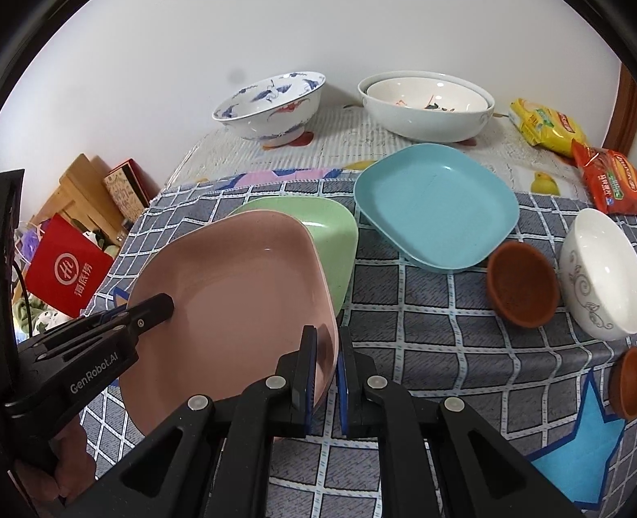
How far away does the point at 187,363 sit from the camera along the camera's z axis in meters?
0.138

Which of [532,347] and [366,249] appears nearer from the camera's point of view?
[532,347]

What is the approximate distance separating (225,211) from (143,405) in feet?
0.731

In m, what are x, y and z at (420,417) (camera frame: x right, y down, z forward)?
(0.031, 0.048, 0.061)

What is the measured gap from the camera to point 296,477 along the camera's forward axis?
0.403ft

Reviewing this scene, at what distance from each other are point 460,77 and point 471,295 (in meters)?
0.398

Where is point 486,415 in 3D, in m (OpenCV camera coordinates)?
(0.117, 0.108, 0.119)

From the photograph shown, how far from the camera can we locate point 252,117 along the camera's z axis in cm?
27.2

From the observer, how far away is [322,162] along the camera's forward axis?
0.992ft

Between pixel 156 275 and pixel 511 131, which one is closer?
pixel 156 275

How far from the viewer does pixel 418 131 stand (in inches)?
10.04

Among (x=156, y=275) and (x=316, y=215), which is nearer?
(x=156, y=275)

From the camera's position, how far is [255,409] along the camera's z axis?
61mm

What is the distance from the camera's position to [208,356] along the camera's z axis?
139 millimetres

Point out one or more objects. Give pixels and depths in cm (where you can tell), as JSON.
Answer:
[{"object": "blue-patterned bowl", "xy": [272, 103]}, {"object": "blue plate", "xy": [434, 205], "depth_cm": 22.3}, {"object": "green plate", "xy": [324, 233], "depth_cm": 21.5}, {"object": "white bowl", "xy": [605, 270]}]

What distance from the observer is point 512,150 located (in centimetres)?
26.0

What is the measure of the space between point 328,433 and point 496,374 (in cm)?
12.1

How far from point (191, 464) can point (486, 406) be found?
0.583 feet
